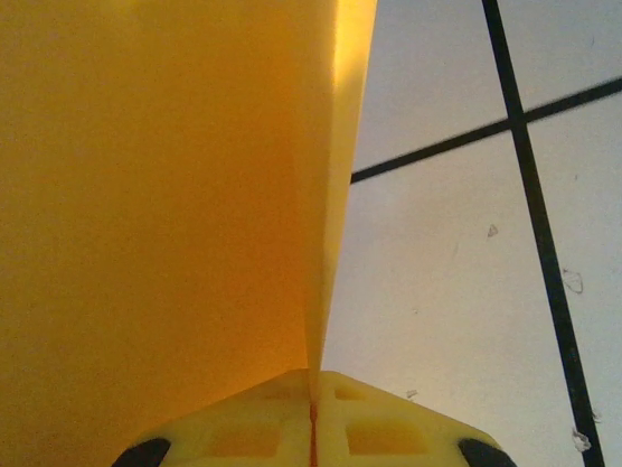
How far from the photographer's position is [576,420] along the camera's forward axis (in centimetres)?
10.0

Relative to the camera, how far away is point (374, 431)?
0.235 ft

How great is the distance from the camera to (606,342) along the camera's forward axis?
99 millimetres

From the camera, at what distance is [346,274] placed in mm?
145

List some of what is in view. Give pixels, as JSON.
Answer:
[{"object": "paper sheet", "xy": [119, 184]}]

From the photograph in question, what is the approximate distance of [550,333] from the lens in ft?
0.347

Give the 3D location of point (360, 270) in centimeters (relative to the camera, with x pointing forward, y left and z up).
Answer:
(14.2, -1.6, -1.2)

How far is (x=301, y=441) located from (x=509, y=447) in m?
0.069

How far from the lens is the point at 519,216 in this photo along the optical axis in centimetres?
11.4

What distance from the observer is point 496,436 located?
0.110m

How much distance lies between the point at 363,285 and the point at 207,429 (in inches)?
3.20

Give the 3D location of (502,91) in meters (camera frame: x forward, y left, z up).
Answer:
(0.122, -0.053, 0.039)

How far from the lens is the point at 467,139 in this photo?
4.99 inches

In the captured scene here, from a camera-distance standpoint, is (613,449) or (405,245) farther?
(405,245)

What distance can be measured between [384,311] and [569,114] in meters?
0.073

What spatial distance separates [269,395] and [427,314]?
0.063 metres

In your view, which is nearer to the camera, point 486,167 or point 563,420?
point 563,420

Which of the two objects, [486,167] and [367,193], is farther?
[367,193]
